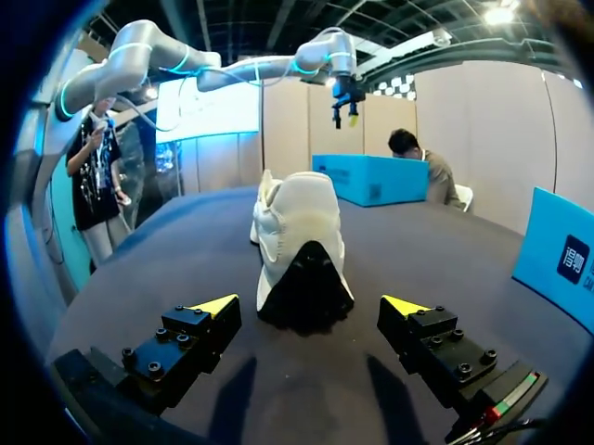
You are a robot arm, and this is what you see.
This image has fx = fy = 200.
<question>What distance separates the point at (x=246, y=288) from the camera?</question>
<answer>Estimated at 205 millimetres.</answer>
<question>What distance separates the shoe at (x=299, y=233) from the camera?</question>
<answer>Estimated at 132 millimetres.</answer>
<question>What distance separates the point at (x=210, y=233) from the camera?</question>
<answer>Estimated at 361 millimetres.</answer>
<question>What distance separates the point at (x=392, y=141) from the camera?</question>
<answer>Estimated at 1113 millimetres.</answer>
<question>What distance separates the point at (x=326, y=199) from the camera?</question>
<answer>Estimated at 136 millimetres.</answer>
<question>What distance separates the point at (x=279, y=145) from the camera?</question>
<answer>Estimated at 1965 millimetres.</answer>
